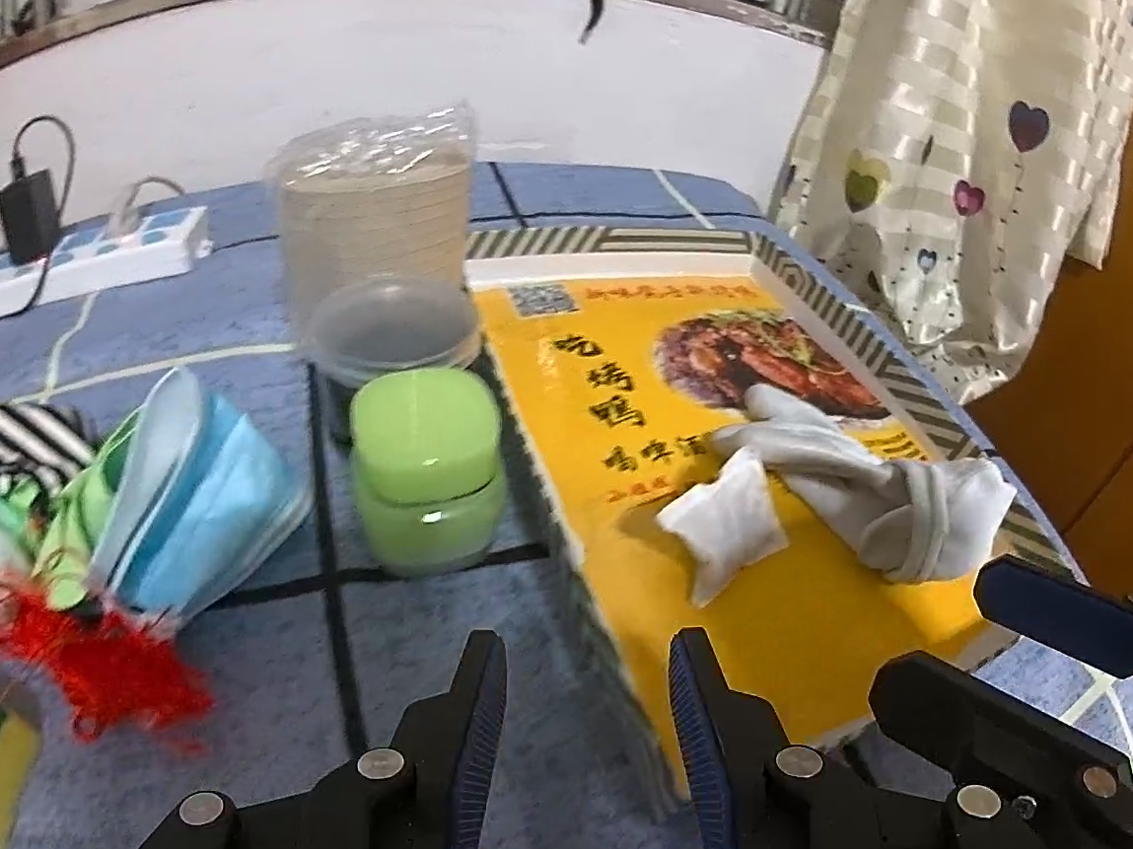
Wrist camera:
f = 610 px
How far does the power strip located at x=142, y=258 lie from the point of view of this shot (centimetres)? About 32.1 centimetres from the camera.
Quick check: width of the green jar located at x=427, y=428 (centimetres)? Around 4.8 centimetres, I'd say.
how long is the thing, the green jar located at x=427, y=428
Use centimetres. Around 7.1 centimetres, longest side.
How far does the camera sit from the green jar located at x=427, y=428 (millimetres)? Close to 188 millimetres.
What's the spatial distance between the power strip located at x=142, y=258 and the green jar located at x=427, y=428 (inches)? Straight line: 12.8 inches.
